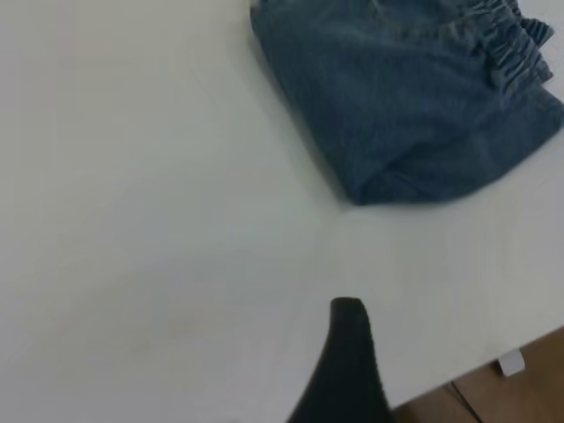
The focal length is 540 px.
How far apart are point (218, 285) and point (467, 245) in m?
0.229

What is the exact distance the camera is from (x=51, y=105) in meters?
0.466

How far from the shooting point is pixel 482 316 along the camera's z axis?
1.549 ft

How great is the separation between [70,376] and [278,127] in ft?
0.869

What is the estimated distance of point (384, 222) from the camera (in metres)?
0.485

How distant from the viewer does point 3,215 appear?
0.423 metres

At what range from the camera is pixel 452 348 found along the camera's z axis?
457 millimetres

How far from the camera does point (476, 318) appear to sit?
0.471m

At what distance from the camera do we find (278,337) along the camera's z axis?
42.8 centimetres

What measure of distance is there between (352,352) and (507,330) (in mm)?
416

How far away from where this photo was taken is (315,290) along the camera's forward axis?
0.448m

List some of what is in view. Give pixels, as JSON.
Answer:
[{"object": "pants", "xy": [414, 105]}]

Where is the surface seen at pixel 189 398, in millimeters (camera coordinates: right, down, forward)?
(-73, 134, 402)

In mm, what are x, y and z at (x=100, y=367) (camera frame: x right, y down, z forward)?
(-137, 109, 396)

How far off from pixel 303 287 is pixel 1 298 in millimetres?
228
